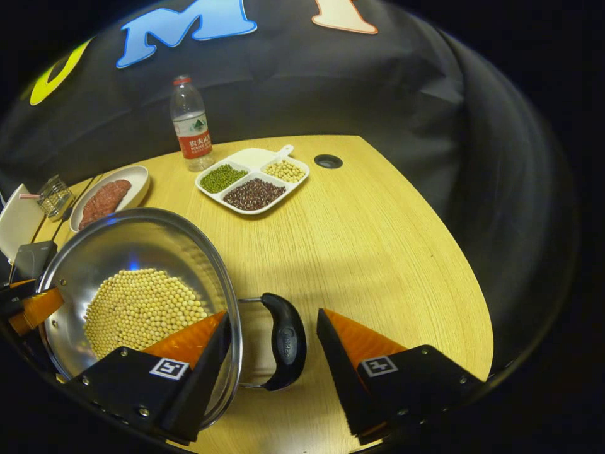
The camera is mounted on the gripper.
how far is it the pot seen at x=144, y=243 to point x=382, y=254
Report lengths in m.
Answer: 0.280 m
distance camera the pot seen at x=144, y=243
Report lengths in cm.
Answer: 17.6 cm
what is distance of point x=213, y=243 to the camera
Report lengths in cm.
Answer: 23.3 cm
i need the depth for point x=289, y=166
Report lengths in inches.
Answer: 13.1 in
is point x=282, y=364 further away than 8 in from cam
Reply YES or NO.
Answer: NO
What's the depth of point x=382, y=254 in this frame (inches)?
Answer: 9.0 in
